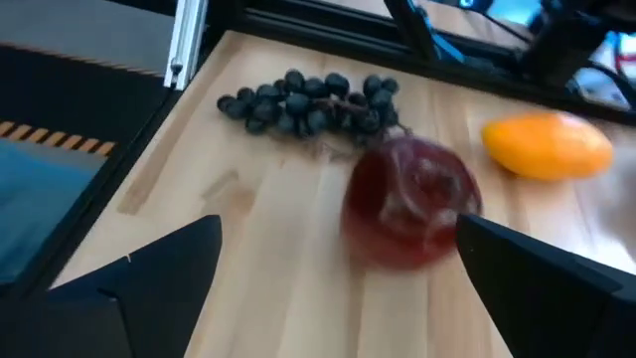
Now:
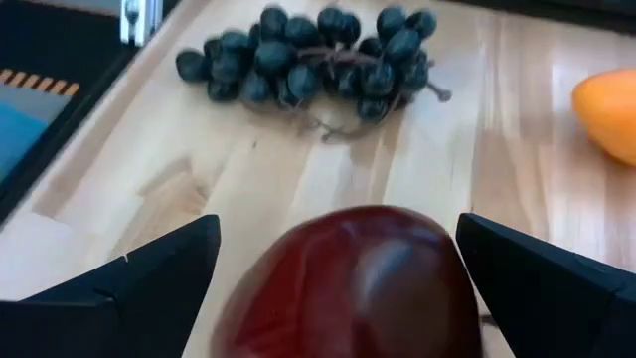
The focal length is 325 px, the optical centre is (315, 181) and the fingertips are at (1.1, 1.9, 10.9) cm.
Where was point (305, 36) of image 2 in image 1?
[319, 90]
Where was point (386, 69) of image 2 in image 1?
[375, 113]
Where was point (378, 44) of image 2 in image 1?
[363, 98]
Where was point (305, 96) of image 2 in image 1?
[318, 131]
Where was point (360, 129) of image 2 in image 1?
[354, 153]
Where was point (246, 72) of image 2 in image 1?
[279, 113]
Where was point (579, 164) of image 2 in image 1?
[488, 174]
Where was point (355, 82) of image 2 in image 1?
[352, 121]
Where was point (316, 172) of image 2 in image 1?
[328, 182]
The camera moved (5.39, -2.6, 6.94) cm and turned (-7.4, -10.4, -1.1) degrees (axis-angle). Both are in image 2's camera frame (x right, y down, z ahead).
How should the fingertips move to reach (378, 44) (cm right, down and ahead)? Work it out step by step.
In image 1: (363, 98)
Lens distortion: small
Corrected for the turn = (363, 98) rotated by (7.4, 10.4, 1.1) degrees = (432, 48)
Shift in x = 432 − 378 = 54 px
Pixels from centre = 432 − 315 = 117 px
Depth = (focal length × move right − pixels from centre × move ahead) / shift = (325 × 5.39 − 117 × 6.94) / 54 = (1751.75 − 811.98) / 54 = 939.77 / 54 = 17.4 cm
Right of the camera = (x − centre x) × depth / focal length = (378 − 315) × 17.4 / 325 = 3.4 cm
Down from the camera = (y − centre y) × depth / focal length = (44 − 181) × 17.4 / 325 = -7.3 cm
From the fingertips = (right, down, depth) − fingertips = (3.4, -7.3, 17.4) − (1.1, 1.9, 10.9) = (2.3, -9.2, 6.5) cm
Is that point where the fingertips would close? no
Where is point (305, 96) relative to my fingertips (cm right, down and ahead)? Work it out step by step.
In image 1: (318, 131)
Lens distortion: small
Corrected for the turn = (318, 131) rotated by (7.4, 10.4, 1.1) degrees = (380, 86)
Shift in x = 380 − 305 = 75 px
Pixels from centre = 380 − 315 = 65 px
Depth = (focal length × move right − pixels from centre × move ahead) / shift = (325 × 5.39 − 65 × 6.94) / 75 = (1751.75 − 451.1) / 75 = 1300.65 / 75 = 17.3 cm
Right of the camera = (x − centre x) × depth / focal length = (305 − 315) × 17.3 / 325 = -0.5 cm
Down from the camera = (y − centre y) × depth / focal length = (96 − 181) × 17.3 / 325 = -4.5 cm
From the fingertips = (right, down, depth) − fingertips = (-0.5, -4.5, 17.3) − (1.1, 1.9, 10.9) = (-1.6, -6.4, 6.4) cm
Is that point where the fingertips would close? no
